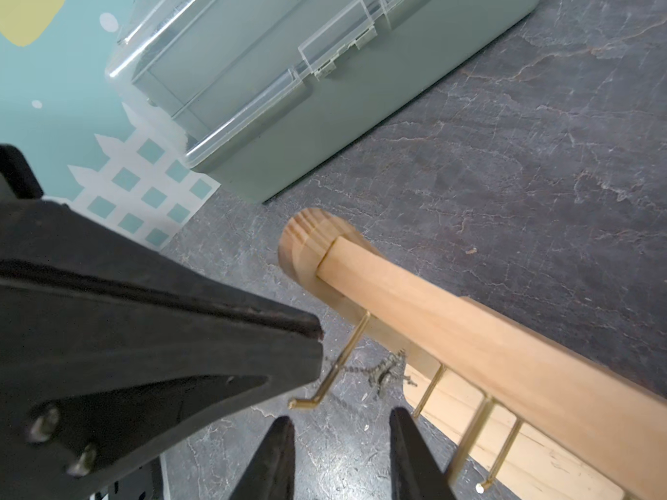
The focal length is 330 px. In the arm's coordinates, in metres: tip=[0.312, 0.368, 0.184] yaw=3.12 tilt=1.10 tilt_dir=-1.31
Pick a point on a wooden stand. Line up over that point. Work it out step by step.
Wooden stand: pixel (664, 464)
Where the gripper would land: (462, 466)
Error right in the picture ≈ 0.069 m
Error up in the picture ≈ -0.006 m
Picture right, in the arm's axes = (cos(yaw), sin(yaw)) = (cos(3.12), sin(3.12)) = (-1.000, 0.022)
Picture up, in the arm's axes = (-sin(yaw), cos(yaw)) = (-0.022, -1.000)
Move = error right × picture right + error up × picture up = 0.069 × (-1.000, 0.022) + (-0.006) × (-0.022, -1.000) = (-0.069, 0.008) m
Target = tip + move = (0.312, 0.368) + (-0.069, 0.008) = (0.243, 0.376) m
Length of the move = √((-0.069)² + 0.008²) = 0.069 m
Lined up to begin with (within 0.02 m)? 0.069 ≥ 0.02, so no
